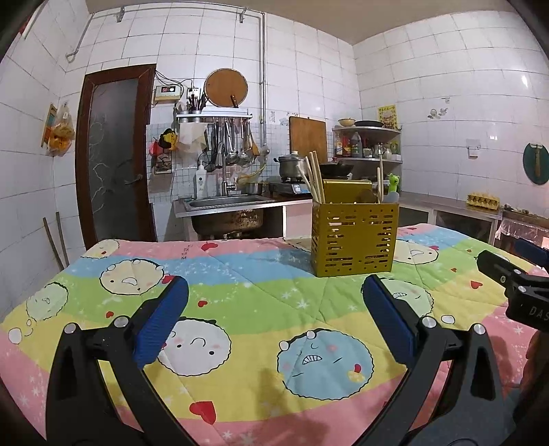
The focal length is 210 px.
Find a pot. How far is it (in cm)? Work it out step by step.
Pixel: (288, 164)
Opposite edges: (288, 154), (295, 178)
Size in pixels = √((295 − 288)² + (178 − 154)²) = 25 px
True size ≈ 17.5 cm
Distance = focal length × true size ÷ size in pixels = 210 × 17.5 ÷ 25 = 147.0 cm
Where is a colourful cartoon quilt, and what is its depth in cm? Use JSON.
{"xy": [275, 353], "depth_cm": 18.8}
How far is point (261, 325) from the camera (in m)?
0.236
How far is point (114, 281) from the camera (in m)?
0.292
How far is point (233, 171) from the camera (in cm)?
160.8
